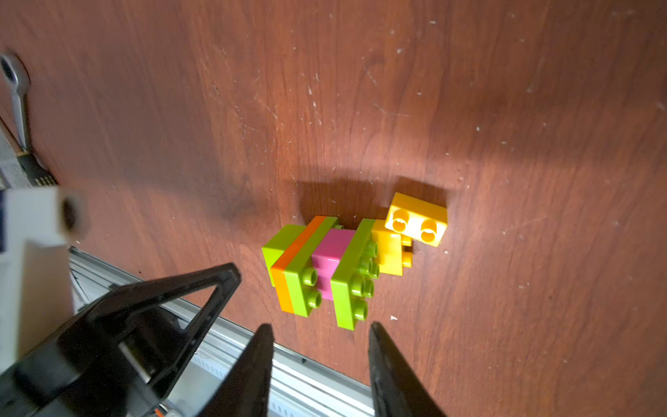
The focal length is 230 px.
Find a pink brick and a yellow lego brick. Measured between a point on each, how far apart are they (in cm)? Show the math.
Pink brick: pixel (327, 255), depth ~ 14.1 cm
Yellow lego brick: pixel (415, 218), depth ~ 13.3 cm
Gap in the image plane ~ 5.4 cm
Depth gap = 14.1 - 13.3 = 0.8 cm
Distance = sqrt(gap in the image plane**2 + depth gap**2) = sqrt(5.4**2 + 0.8**2) = 5.5 cm
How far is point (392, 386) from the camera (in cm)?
6.9
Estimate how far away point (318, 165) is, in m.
0.168
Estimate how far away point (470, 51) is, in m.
0.110
